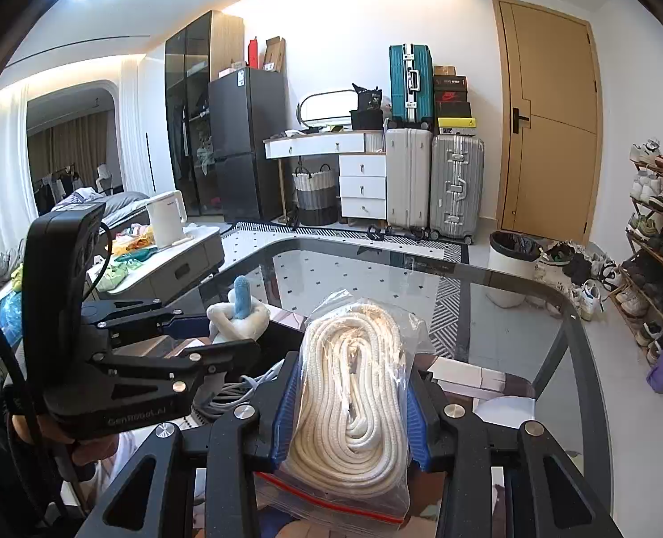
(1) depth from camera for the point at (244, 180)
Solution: 2.23 m.
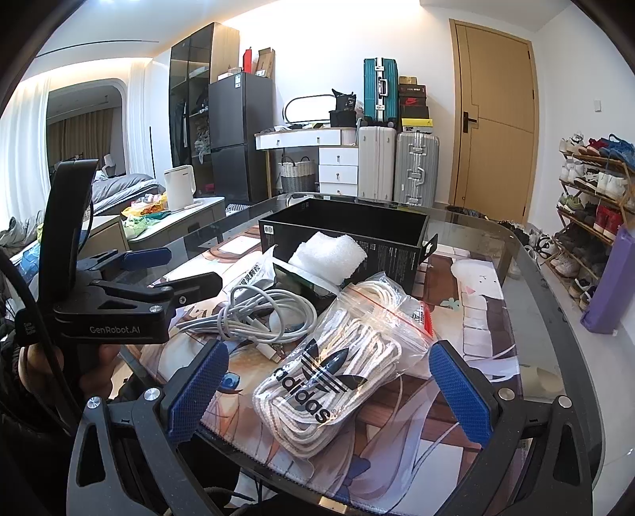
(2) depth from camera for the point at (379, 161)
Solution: 1.79 m.
